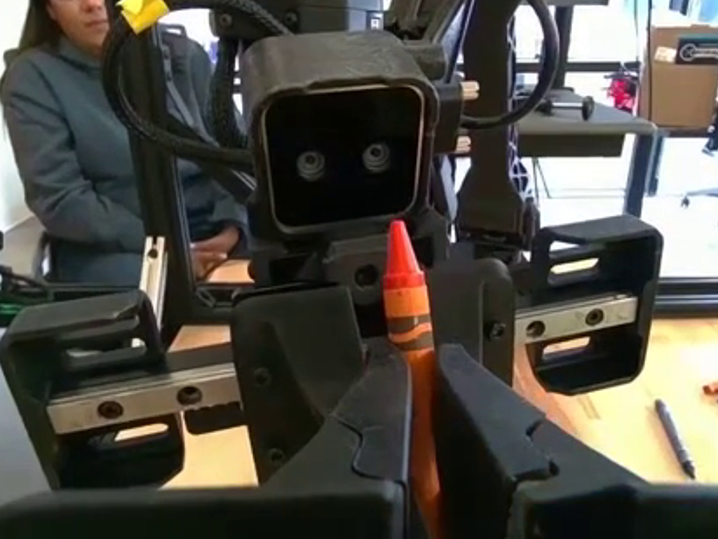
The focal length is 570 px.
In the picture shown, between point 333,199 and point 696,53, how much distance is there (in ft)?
7.65

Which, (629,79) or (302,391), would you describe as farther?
(629,79)

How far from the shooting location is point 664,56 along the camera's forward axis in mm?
2034

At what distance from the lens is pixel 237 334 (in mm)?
138

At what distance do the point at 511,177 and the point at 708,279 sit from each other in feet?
1.05

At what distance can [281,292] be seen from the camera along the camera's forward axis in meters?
0.15

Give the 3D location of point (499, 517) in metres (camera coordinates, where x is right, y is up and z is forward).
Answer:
(0.016, -0.028, 0.063)

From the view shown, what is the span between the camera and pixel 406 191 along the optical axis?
167 mm

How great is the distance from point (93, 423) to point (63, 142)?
3.947 ft

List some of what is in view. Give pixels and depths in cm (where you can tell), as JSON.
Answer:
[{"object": "wrapper", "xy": [413, 417]}, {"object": "person", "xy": [89, 135], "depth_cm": 119.3}]

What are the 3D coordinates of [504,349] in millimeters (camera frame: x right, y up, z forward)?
(40, -22, 152)

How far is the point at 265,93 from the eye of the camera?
5.56 inches

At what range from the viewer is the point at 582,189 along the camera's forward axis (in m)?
3.17

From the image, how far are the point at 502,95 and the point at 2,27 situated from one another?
272.9 cm

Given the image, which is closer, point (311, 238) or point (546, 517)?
point (546, 517)

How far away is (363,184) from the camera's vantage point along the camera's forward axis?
0.16 meters

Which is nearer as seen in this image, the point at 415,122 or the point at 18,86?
the point at 415,122

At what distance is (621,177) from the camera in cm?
291.6
